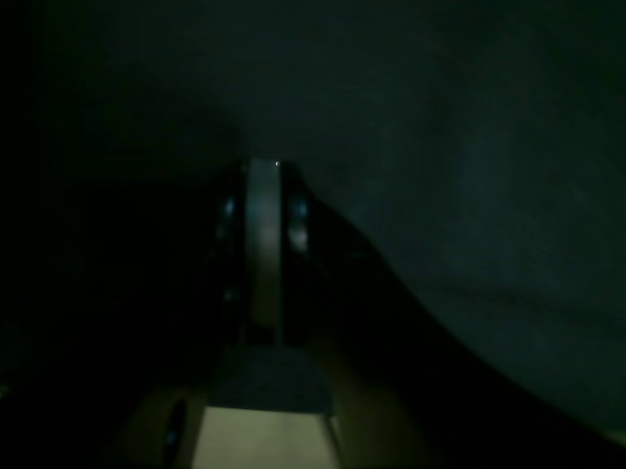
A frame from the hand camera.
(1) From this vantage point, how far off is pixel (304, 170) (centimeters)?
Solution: About 12.7 cm
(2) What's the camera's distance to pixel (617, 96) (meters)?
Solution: About 0.147 m
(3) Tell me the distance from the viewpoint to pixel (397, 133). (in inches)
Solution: About 5.2 in
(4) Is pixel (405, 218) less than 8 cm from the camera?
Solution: No
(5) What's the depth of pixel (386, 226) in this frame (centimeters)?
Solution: About 13.9 cm
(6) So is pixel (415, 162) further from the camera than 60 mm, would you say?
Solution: Yes
